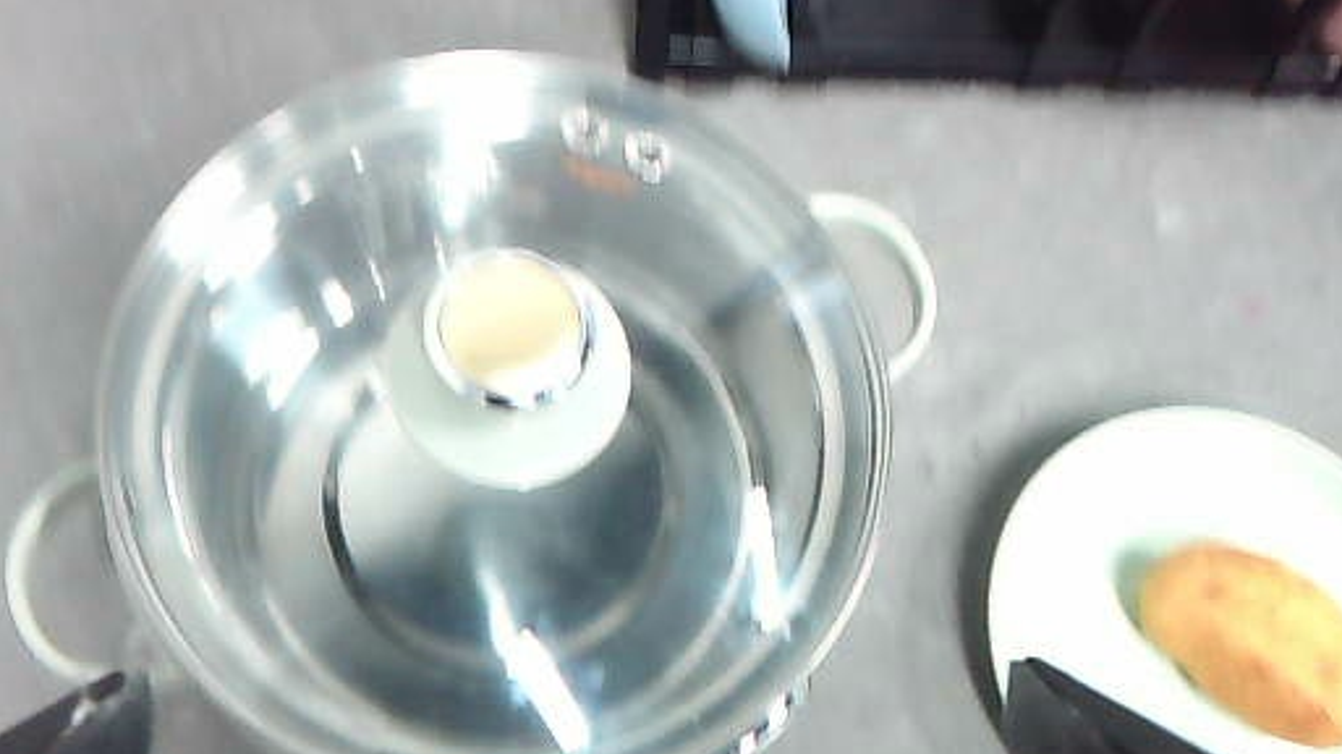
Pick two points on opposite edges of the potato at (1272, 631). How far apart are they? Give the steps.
Physical span ~ 5.9 cm
Opposite edges: (1223, 706), (1307, 580)
Span in pixels = sqrt((1307 - 1223)**2 + (706 - 580)**2) = 151 px
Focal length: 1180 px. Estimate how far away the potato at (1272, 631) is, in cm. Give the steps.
Distance = focal length * physical span / span in pixels = 1180 * 5.9 / 151 = 46.1 cm
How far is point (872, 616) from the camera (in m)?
0.501
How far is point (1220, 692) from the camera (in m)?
0.476
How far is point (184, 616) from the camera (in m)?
0.341
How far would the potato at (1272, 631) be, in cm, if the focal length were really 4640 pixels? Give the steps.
Distance = focal length * physical span / span in pixels = 4640 * 5.9 / 151 = 181.3 cm
